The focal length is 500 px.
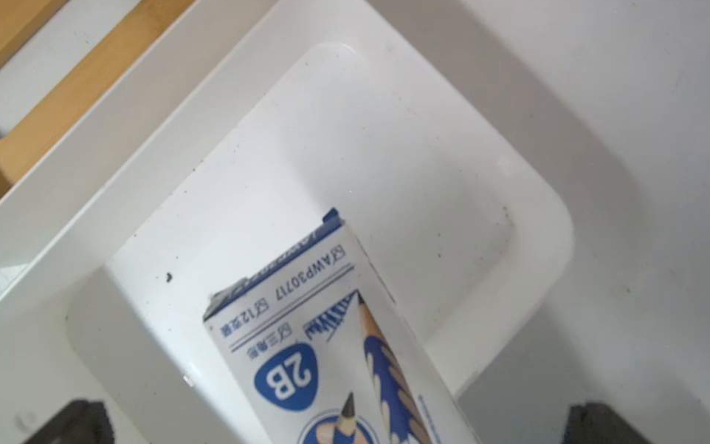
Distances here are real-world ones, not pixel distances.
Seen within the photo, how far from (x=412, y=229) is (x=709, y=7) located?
160mm

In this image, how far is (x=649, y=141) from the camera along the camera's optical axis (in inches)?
8.65

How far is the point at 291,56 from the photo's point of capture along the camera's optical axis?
0.211 meters

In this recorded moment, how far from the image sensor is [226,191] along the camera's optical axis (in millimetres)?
219

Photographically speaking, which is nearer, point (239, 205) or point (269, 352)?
point (269, 352)

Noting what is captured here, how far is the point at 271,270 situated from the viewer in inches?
5.67

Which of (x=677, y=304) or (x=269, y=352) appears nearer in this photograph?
(x=269, y=352)

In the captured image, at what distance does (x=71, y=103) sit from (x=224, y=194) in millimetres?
79

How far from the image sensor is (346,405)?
0.476 feet

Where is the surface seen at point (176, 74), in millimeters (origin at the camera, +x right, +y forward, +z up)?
(-71, 186, 54)

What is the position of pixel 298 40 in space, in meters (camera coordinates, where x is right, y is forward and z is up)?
(-0.025, 0.209, 0.075)

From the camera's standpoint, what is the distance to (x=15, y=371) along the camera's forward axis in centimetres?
18.6

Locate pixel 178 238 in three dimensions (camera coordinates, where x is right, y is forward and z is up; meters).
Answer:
(-0.079, 0.220, -0.006)

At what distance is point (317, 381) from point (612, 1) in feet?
0.642

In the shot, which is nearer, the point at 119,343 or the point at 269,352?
the point at 269,352

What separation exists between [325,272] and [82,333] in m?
0.141

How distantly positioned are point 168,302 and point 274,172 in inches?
2.78

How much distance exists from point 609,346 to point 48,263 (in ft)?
0.726

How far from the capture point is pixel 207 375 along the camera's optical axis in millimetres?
221

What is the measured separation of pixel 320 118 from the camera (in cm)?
21.8

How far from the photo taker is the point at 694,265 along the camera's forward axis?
0.222 meters
